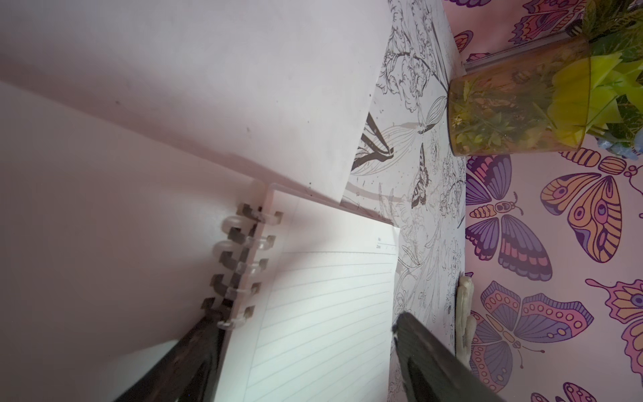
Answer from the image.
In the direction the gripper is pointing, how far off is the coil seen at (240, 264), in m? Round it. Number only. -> 0.01
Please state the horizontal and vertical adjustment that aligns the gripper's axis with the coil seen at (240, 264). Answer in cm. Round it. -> left 3; up 2
